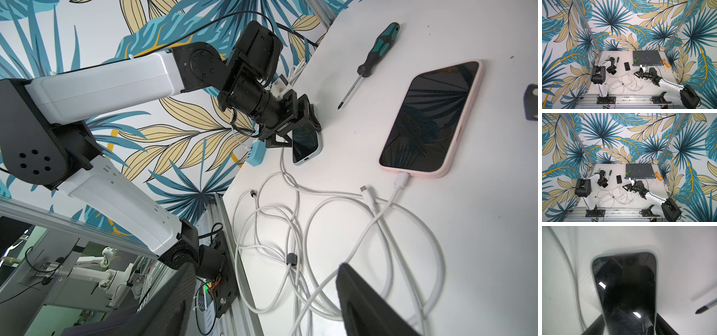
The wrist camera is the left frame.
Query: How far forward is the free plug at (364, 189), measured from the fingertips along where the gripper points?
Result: 16.3 cm more.
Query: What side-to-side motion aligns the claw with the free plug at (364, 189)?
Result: Something like 13.8 cm right.
